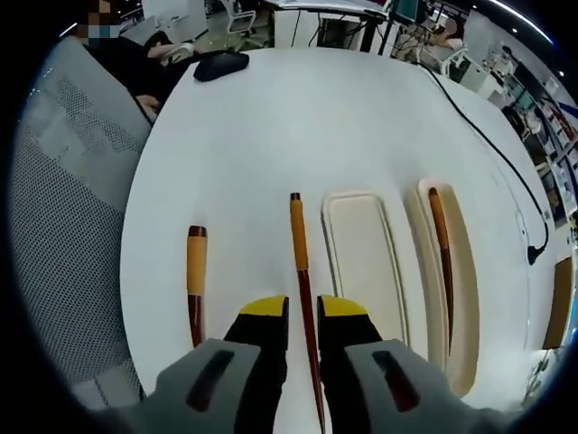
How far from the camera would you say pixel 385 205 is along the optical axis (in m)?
0.16

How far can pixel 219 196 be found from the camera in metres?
0.16

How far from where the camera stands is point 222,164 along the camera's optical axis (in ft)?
0.56

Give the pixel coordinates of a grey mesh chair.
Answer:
(72,226)

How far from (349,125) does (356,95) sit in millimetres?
76

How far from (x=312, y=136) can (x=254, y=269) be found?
0.14m

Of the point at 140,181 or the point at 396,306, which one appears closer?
the point at 396,306

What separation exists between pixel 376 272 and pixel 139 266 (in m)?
0.21

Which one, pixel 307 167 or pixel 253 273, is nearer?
pixel 253 273

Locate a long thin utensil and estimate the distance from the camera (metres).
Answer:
[299, 236], 0.143 metres

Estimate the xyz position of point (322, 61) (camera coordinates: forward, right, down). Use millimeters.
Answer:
(273, 45, -279)

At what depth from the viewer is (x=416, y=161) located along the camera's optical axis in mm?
183

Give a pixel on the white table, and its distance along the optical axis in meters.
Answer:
(272,127), 0.191 meters

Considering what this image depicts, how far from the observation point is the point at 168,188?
157mm

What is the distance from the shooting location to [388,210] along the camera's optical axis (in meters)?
0.16

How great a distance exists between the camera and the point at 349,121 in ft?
0.66

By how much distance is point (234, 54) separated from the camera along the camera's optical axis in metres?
0.23

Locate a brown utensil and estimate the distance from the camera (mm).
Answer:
[444,247], 136 mm

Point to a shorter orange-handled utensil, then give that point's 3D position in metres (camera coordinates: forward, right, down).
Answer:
(196,262), at (0.127, -0.078, 0.039)

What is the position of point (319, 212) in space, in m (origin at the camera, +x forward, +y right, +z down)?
(0.154, 0.017, 0.001)

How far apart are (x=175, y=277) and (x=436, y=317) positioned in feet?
0.72

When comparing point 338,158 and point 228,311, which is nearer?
point 228,311
